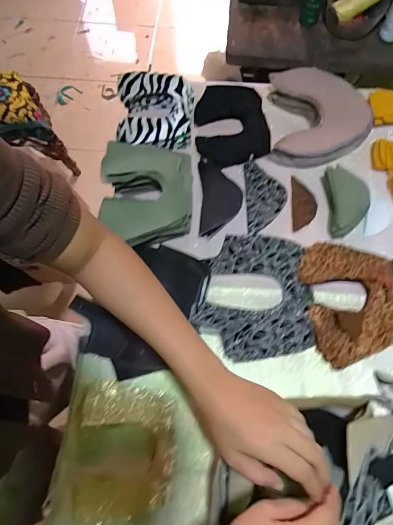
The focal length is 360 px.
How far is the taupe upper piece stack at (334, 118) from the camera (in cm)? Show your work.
Edges: (270, 74), (369, 133)
Real size ≈ 20.9 cm
Size in the image = √((369 - 270)² + (133 - 74)²) = 115 px
Depth = focal length · real size / size in the image = 360 · 20.9 / 115 = 65.4 cm
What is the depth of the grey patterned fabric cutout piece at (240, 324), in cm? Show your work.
Edges: (253, 235), (253, 361)
Real size ≈ 19.1 cm
Size in the image = 361 - 235 = 126 px
Depth = focal length · real size / size in the image = 360 · 19.1 / 126 = 54.6 cm
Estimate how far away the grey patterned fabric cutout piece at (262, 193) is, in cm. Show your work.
Edges: (250, 160), (255, 234)
Real size ≈ 12.7 cm
Size in the image = √((255 - 250)² + (234 - 160)²) = 74 px
Depth = focal length · real size / size in the image = 360 · 12.7 / 74 = 61.8 cm
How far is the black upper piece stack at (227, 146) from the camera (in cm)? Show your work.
Edges: (222, 85), (222, 169)
Real size ≈ 15.4 cm
Size in the image = 169 - 85 = 84 px
Depth = focal length · real size / size in the image = 360 · 15.4 / 84 = 66.0 cm
